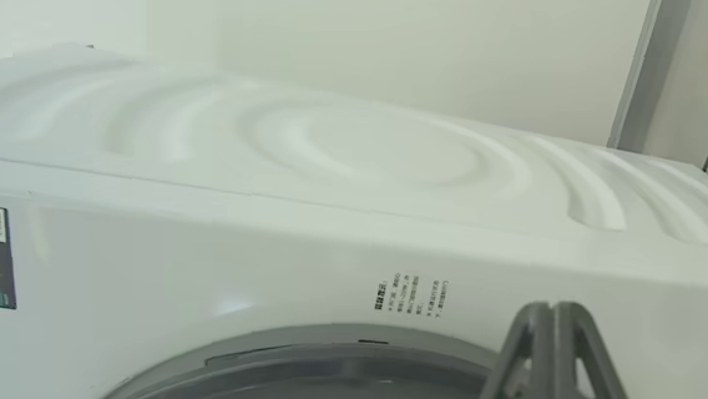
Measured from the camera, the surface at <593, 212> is forty-nine centimetres away.
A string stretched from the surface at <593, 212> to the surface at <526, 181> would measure eight centimetres.
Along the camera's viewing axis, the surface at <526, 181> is fifty-five centimetres out.
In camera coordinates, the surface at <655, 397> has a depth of forty centimetres.
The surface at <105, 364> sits forty-four centimetres from the camera.
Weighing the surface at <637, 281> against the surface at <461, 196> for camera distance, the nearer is the surface at <637, 281>.
